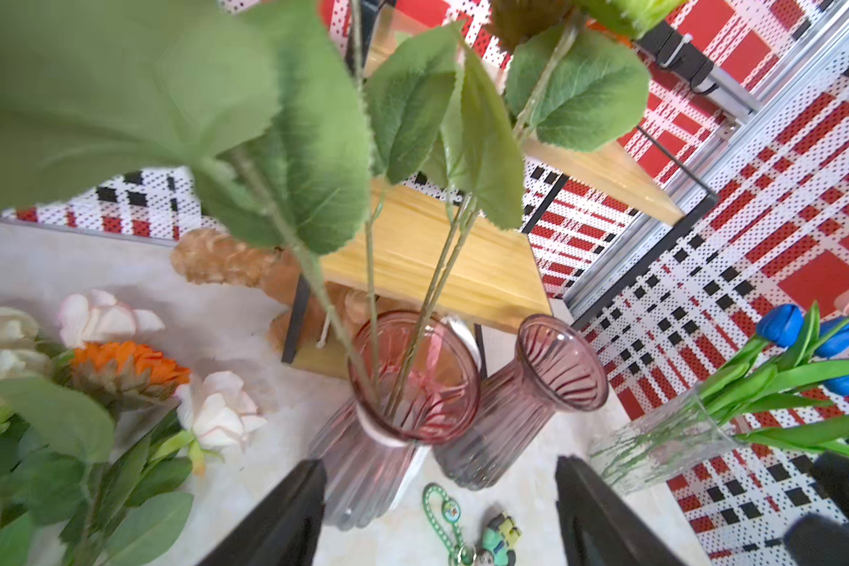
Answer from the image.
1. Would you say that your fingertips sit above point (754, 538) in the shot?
Yes.
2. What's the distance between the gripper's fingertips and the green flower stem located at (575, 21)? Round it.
21 cm away.
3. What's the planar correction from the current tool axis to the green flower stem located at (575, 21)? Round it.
Move 7 cm to the right and 13 cm up.
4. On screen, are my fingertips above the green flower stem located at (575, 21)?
No.
